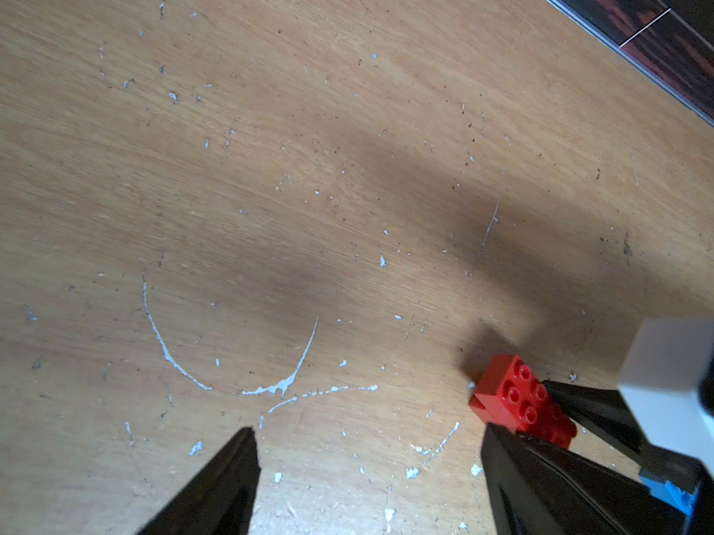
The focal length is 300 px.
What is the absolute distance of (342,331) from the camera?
0.646ft

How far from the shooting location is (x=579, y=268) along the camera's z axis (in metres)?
0.28

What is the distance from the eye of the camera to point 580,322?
26.5 cm

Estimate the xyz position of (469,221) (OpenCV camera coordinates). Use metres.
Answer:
(0.094, -0.036, 0.247)

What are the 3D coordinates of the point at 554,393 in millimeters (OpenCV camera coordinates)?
(134, 80, 199)

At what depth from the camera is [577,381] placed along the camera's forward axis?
0.823 ft

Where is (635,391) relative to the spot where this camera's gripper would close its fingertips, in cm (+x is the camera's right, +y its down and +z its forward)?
(8.5, -1.5, -0.3)

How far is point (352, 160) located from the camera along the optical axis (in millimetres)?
224

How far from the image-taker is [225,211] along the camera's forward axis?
18.9cm

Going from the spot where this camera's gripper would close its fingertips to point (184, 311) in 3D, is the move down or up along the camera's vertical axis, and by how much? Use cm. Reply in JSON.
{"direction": "up", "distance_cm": 2.8}

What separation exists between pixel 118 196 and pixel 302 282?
0.11 m

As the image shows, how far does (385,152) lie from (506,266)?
0.13 m

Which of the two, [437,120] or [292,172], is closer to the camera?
[292,172]

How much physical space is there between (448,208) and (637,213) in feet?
0.82

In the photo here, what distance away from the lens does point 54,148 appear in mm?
168

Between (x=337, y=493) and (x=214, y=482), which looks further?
(x=337, y=493)

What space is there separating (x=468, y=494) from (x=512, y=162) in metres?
0.26

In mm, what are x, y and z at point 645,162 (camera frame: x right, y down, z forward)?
(346, -118, 352)

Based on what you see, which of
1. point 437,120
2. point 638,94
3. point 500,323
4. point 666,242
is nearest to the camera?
point 500,323

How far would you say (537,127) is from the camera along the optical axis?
30.0 cm

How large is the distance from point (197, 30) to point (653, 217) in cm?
47.4

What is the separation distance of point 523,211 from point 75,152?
323mm

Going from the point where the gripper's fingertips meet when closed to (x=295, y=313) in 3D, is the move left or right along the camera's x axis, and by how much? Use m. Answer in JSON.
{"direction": "left", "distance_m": 0.041}

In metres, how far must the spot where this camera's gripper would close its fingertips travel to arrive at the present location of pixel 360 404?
0.10

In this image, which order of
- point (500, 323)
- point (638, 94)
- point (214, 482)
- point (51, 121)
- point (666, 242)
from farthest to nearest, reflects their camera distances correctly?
point (638, 94) → point (666, 242) → point (500, 323) → point (51, 121) → point (214, 482)

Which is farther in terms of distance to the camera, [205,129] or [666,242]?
[666,242]

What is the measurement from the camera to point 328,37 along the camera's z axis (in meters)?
0.24
